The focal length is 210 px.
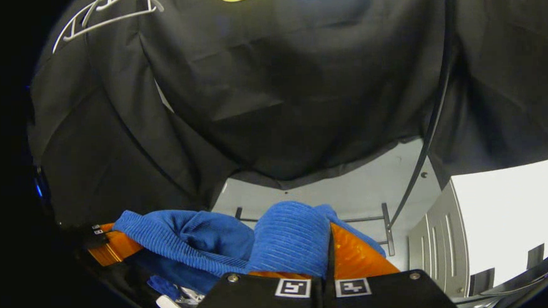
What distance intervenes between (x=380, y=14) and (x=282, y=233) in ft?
3.213

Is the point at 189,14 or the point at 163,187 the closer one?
the point at 189,14

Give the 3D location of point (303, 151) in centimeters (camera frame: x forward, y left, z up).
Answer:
(112.8, -16.7, 1.5)

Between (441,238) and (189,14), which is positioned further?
(189,14)

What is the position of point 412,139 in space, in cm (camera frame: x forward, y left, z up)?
(111.8, -92.2, 9.4)

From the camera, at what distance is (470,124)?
704 mm

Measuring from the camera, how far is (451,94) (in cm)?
77.4

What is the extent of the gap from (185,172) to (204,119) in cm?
36.7

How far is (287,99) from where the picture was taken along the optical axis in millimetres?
935

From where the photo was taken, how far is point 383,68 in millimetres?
761

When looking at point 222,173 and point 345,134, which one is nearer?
point 345,134

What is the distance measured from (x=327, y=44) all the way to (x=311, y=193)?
0.885 meters

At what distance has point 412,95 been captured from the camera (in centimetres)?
88.0

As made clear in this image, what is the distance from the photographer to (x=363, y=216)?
3.015ft

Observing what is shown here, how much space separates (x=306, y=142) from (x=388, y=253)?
2.604 feet

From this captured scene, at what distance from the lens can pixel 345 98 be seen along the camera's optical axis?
882 mm

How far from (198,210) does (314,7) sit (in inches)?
54.56

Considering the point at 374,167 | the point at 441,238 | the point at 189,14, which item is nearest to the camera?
the point at 441,238

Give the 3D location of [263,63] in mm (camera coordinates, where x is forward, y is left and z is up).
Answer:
(844, 70, 466)

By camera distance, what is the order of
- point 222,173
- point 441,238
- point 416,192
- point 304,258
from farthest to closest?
point 222,173 → point 416,192 → point 441,238 → point 304,258

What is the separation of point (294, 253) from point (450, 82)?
1.252 metres

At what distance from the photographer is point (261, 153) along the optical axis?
1200mm

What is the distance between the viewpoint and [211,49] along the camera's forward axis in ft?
2.715
